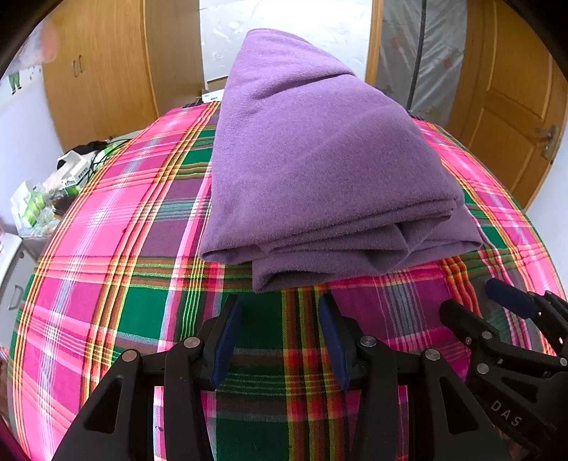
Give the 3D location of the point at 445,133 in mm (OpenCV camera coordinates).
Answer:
(432, -294, 408)

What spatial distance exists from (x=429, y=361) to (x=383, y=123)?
4.58 inches

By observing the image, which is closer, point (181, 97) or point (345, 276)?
point (345, 276)

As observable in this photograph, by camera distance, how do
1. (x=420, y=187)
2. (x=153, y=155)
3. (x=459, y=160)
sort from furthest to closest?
(x=459, y=160), (x=153, y=155), (x=420, y=187)

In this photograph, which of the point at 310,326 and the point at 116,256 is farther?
the point at 116,256

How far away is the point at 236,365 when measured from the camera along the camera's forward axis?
104 millimetres

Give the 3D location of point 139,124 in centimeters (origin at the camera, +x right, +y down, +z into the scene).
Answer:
(-62.3, -51.8, 69.5)

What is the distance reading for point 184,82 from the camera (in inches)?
31.62

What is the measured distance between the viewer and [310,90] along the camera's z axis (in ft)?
0.40

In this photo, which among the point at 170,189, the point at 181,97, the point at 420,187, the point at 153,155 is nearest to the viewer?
the point at 420,187

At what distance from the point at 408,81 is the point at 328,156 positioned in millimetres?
1717

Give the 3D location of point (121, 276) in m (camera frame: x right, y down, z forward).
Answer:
(-0.127, 0.026, 0.136)

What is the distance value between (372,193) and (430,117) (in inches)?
73.87

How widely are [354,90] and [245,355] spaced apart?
0.18 m

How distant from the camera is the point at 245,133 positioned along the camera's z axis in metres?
0.12

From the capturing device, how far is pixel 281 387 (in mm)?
97

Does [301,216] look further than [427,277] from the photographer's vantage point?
No

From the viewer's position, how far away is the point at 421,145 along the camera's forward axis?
0.298ft

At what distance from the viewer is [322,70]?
12.1 cm

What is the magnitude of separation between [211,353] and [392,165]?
0.11m

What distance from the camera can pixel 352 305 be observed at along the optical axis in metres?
0.13

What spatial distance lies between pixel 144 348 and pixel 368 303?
14.5cm

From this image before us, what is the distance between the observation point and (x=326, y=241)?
0.11 m
